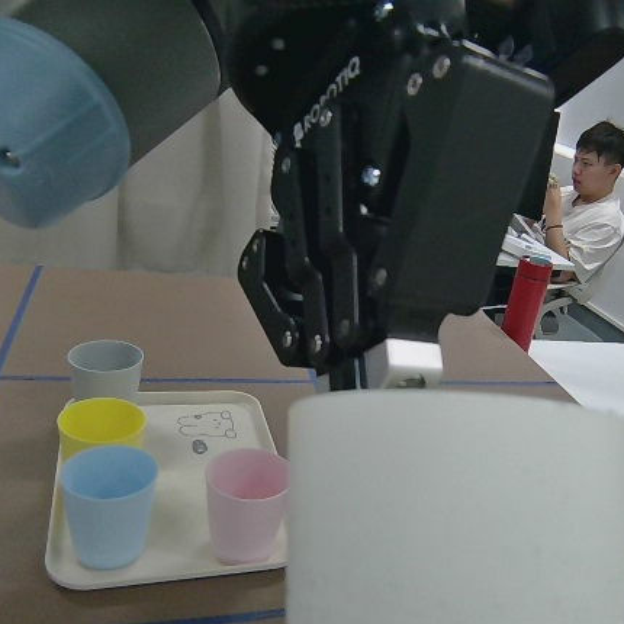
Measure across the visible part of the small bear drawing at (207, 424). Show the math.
Real size ≈ 6.1 cm
Edges: (179, 424), (232, 424)
Size in pixels = 232 - 179 = 53 px
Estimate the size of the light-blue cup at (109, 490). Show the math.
Real size ≈ 10.1 cm
Edges: (109, 446), (109, 568)
Size in pixels = 568 - 446 = 122 px
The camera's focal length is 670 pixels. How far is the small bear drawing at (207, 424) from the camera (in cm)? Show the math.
Depth = focal length × real size / size in pixels = 670 × 6.1 / 53 = 77.1 cm
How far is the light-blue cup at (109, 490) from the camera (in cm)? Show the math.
Depth = focal length × real size / size in pixels = 670 × 10.1 / 122 = 55.5 cm
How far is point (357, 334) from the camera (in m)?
0.18
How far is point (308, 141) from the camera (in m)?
0.21
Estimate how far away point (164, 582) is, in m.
0.57
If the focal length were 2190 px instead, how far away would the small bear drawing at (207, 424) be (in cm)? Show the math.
Depth = focal length × real size / size in pixels = 2190 × 6.1 / 53 = 252.1 cm
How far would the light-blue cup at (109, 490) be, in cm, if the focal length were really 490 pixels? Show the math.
Depth = focal length × real size / size in pixels = 490 × 10.1 / 122 = 40.6 cm
